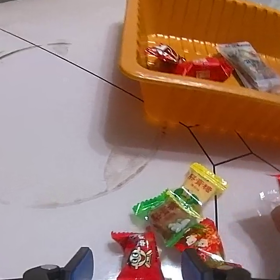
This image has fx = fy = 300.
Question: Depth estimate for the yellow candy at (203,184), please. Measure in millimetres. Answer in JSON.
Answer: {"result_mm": 218}

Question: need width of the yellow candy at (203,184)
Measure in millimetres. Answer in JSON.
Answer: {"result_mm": 31}

